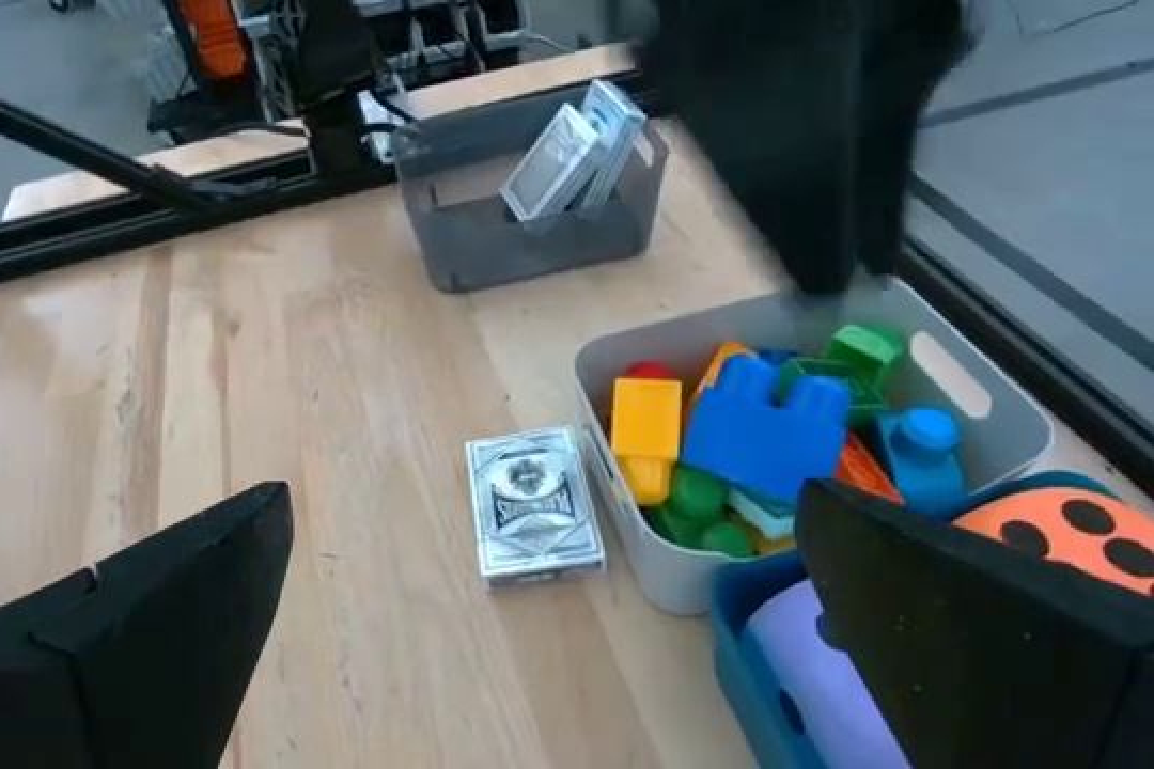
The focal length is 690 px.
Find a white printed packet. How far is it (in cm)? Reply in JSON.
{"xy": [535, 507], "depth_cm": 38.4}
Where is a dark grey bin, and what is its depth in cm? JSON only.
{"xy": [524, 233], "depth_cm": 51.6}
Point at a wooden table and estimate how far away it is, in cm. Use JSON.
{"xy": [216, 428], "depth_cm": 47.8}
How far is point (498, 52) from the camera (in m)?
2.19
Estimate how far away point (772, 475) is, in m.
0.31
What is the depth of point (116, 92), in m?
2.93
